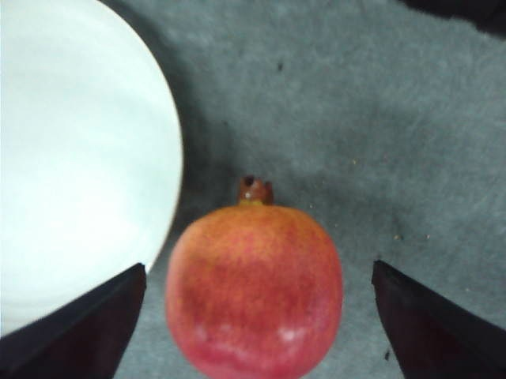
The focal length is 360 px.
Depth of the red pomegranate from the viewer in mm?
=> about 125 mm
